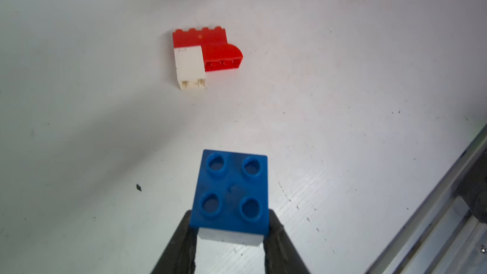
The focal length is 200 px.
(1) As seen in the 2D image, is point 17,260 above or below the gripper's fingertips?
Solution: Below.
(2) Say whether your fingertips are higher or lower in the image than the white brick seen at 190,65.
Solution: Lower.
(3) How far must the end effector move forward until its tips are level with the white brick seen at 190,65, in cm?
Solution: Around 15.8 centimetres.
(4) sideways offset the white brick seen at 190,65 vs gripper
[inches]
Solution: Left 1.8 inches.
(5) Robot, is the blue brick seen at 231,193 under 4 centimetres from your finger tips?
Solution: Yes.
